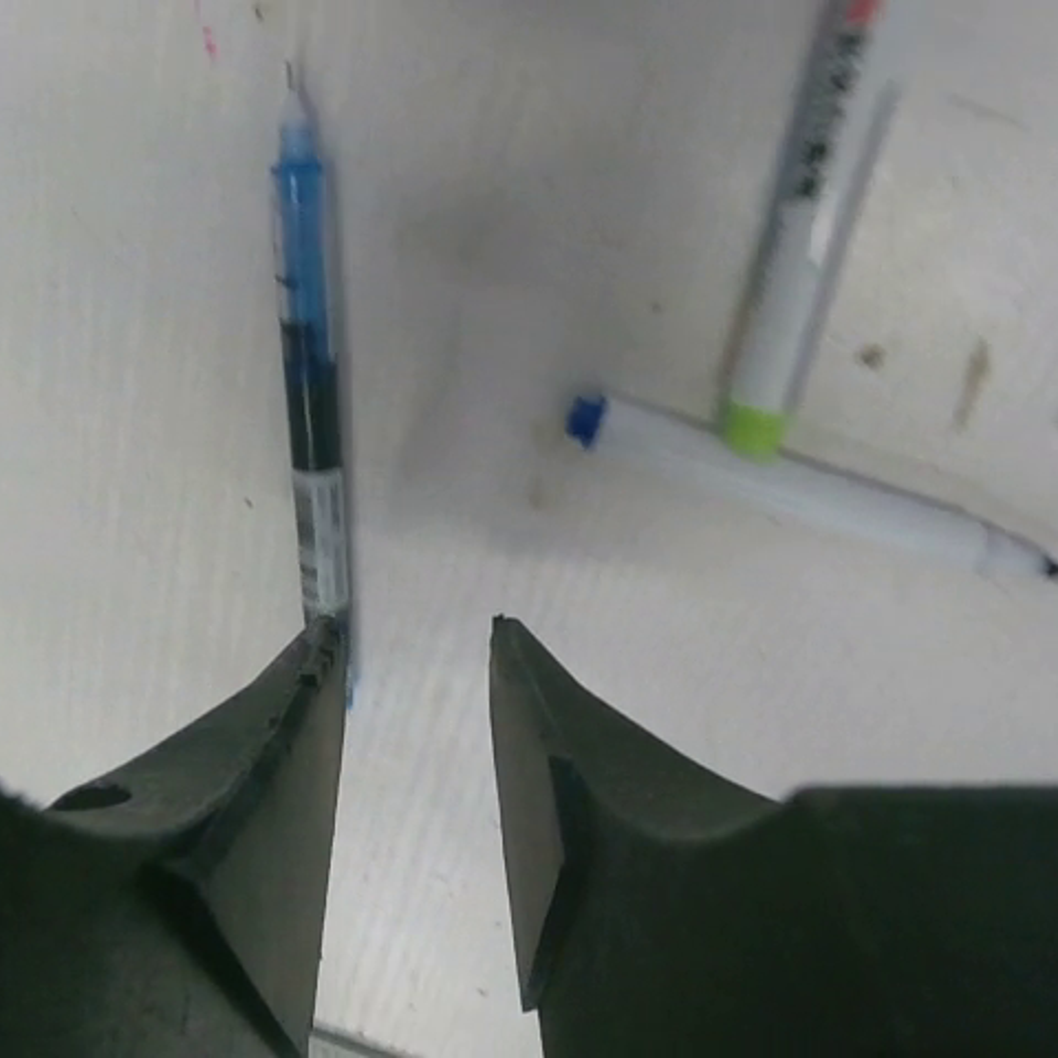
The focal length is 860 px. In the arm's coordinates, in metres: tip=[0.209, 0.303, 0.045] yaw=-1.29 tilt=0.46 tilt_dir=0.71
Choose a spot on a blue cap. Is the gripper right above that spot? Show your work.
Blue cap: pixel (587, 413)
Going straight down, the gripper lands at: (445, 566)
Gap right in the picture ≈ 0.025 m
Gap up in the picture ≈ 0.036 m
Picture right, in the arm's axes = (cos(yaw), sin(yaw)) = (cos(-1.29), sin(-1.29)) = (0.277, -0.961)
Picture up, in the arm's axes = (-sin(yaw), cos(yaw)) = (0.961, 0.277)
Move = gap right × picture right + gap up × picture up = 0.025 × (0.277, -0.961) + 0.036 × (0.961, 0.277) = (0.042, -0.014) m
New position = tip + move = (0.209, 0.303) + (0.042, -0.014) = (0.251, 0.289) m
Distance to move = √(0.042² + (-0.014)²) = 0.044 m
Lined up (within 0.02 m)? 0.044 ≥ 0.02, so no
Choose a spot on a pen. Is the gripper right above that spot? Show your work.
Pen: pixel (856, 76)
Going straight down, the gripper lands at: (445, 566)
Gap right in the picture ≈ 0.057 m
Gap up in the picture ≈ 0.088 m
Picture right, in the arm's axes = (cos(yaw), sin(yaw)) = (cos(-1.29), sin(-1.29)) = (0.277, -0.961)
Picture up, in the arm's axes = (-sin(yaw), cos(yaw)) = (0.961, 0.277)
Move = gap right × picture right + gap up × picture up = 0.057 × (0.277, -0.961) + 0.088 × (0.961, 0.277) = (0.100, -0.030) m
New position = tip + move = (0.209, 0.303) + (0.100, -0.030) = (0.309, 0.273) m
Distance to move = √(0.100² + (-0.030)²) = 0.104 m
Lined up (within 0.02 m)? 0.104 ≥ 0.02, so no
